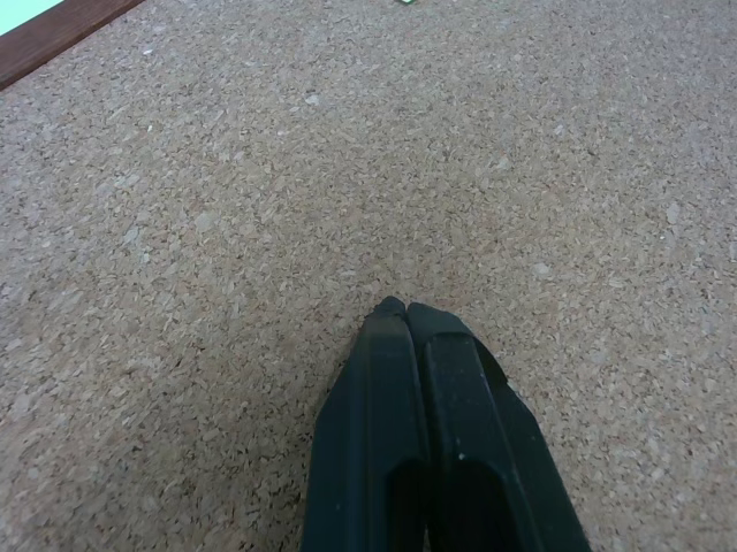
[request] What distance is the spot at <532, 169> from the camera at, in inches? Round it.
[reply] roughly 5 inches
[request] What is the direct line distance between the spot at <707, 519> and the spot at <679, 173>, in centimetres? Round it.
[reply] roughly 10 centimetres
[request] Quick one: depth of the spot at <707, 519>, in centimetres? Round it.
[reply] roughly 9 centimetres
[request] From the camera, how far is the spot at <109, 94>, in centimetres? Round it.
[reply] roughly 14 centimetres
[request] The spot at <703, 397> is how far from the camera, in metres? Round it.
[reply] roughly 0.10 metres
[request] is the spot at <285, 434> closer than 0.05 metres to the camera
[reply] no
